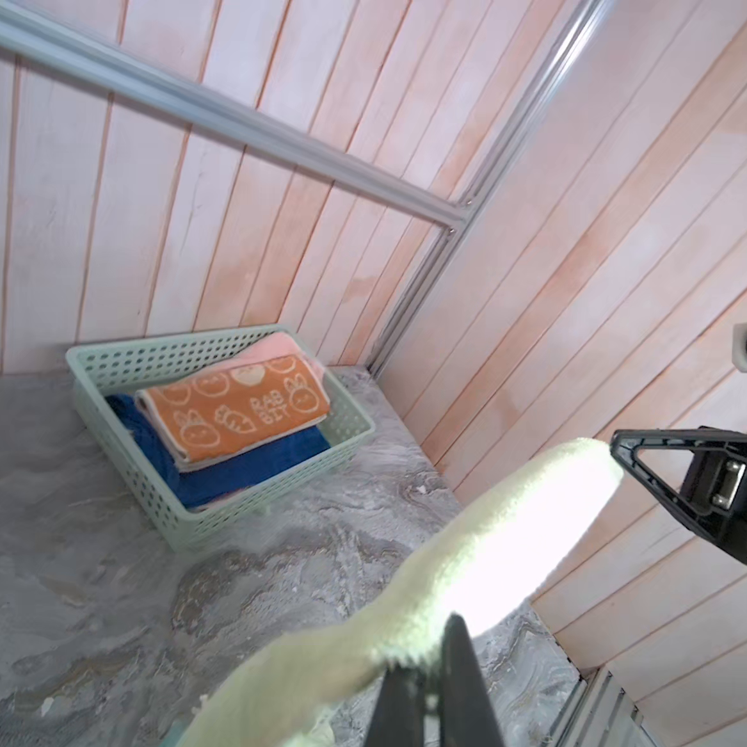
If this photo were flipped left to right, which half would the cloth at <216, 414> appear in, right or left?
Right.

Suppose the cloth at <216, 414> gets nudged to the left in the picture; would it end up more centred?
No.

